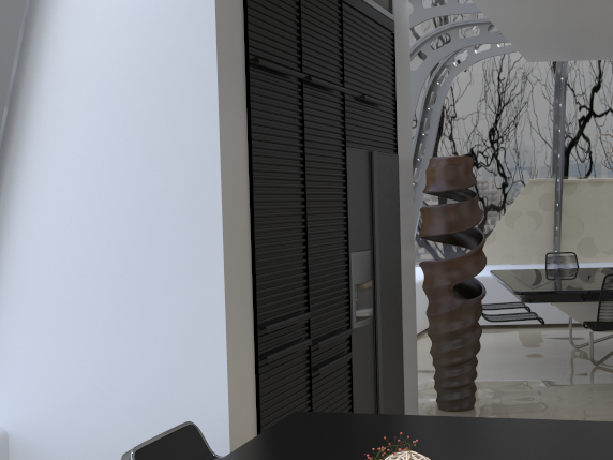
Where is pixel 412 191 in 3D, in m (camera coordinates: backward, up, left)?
(-6.26, 0.26, -0.70)

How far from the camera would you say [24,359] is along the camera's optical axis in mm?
3881

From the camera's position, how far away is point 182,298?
3625 mm

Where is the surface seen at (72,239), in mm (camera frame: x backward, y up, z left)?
(-3785, -39, 909)

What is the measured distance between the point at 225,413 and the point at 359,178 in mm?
1918

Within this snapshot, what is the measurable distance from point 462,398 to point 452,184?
1523 mm

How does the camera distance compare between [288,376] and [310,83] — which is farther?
[310,83]

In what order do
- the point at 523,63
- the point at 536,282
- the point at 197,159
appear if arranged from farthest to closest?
the point at 523,63
the point at 536,282
the point at 197,159

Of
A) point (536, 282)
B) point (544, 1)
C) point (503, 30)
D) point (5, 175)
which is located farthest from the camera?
point (536, 282)

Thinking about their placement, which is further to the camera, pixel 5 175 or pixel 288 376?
pixel 288 376

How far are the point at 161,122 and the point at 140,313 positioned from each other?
2.40ft

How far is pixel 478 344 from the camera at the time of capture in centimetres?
677

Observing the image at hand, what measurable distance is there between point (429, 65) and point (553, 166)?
8.26 feet

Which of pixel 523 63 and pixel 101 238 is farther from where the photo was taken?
pixel 523 63

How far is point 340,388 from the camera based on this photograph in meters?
4.78

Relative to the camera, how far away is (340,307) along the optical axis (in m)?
4.82

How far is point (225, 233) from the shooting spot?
358 centimetres

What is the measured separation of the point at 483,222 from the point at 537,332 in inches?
61.4

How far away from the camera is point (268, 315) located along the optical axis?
395 cm

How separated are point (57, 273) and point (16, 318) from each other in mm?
267

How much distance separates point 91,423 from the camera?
3784 mm

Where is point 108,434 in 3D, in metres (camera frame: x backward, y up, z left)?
(-3.76, -0.80, 0.77)

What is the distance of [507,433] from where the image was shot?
8.51 ft
